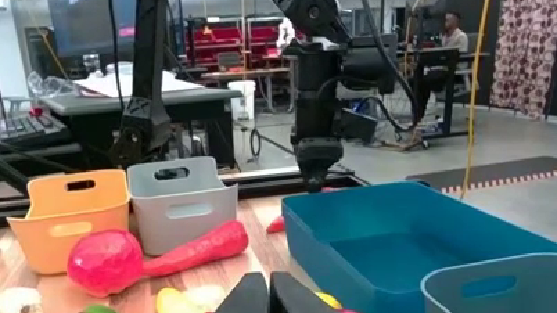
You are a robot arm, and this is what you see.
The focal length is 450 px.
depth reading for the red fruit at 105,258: 47.2 cm.
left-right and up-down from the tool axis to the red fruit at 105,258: 13.7 cm left / 15.0 cm down.
